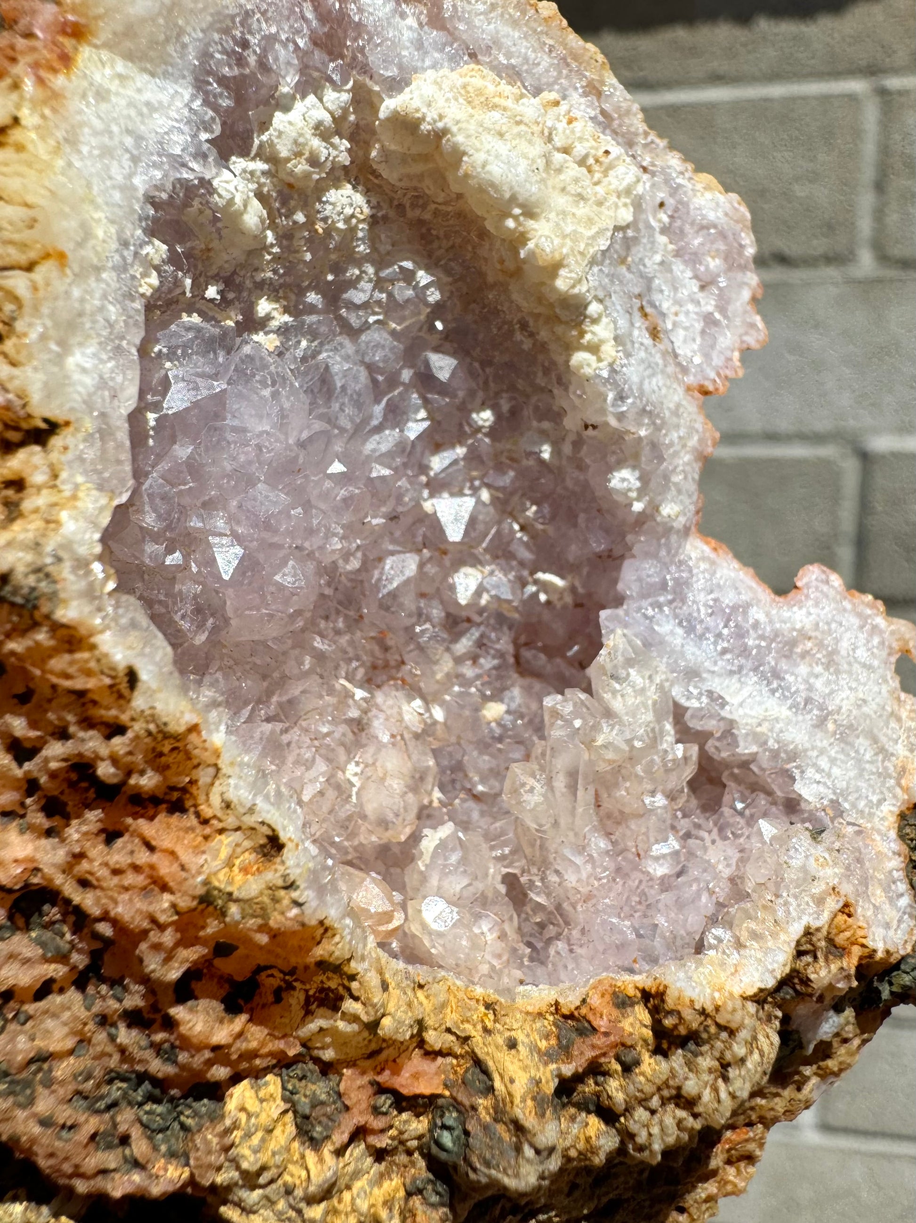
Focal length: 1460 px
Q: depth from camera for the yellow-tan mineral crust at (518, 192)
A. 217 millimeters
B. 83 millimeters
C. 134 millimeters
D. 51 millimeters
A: C
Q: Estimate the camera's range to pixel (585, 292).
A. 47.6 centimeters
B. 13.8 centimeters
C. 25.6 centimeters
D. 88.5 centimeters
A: B
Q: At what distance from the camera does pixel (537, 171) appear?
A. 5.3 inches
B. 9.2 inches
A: A
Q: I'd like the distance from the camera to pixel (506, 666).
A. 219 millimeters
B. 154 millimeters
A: B
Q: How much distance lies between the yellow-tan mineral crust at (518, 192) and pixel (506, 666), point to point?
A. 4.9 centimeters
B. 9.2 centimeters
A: A
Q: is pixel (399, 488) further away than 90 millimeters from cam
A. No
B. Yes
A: B
